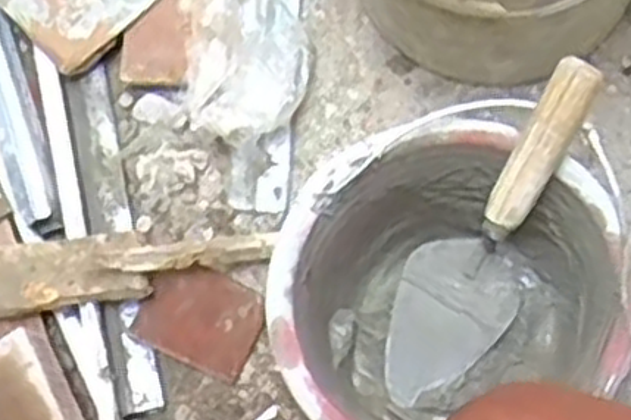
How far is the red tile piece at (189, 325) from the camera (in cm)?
85.6
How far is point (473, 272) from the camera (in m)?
0.70
